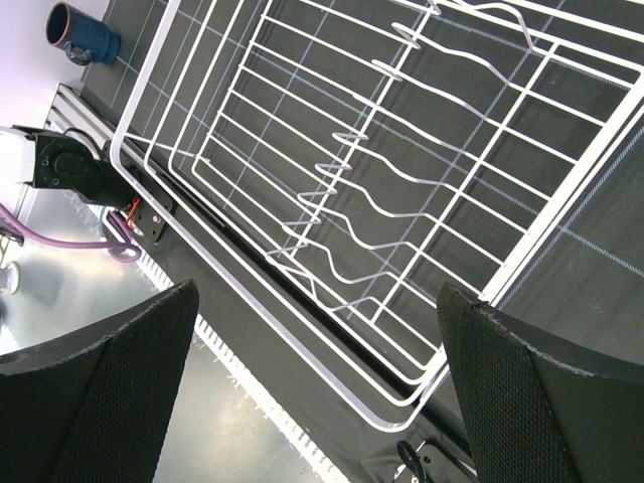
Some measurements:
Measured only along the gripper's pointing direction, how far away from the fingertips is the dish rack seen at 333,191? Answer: approx. 218 mm
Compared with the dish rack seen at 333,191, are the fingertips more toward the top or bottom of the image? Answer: bottom
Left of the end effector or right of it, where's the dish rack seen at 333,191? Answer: right
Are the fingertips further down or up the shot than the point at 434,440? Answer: up
